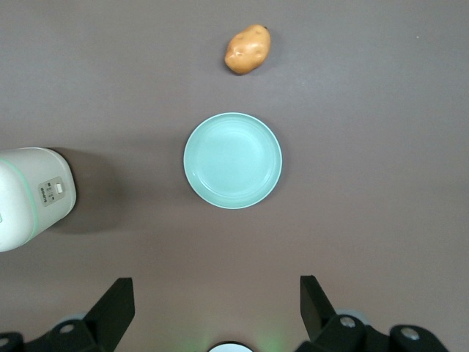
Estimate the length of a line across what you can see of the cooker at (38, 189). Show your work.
Physical size ≈ 16.8 cm
Edges: (38, 147), (38, 234)
Apparent size = 234 - 147 = 87 px
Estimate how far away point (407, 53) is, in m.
0.54
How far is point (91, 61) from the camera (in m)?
0.55
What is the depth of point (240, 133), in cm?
57.1
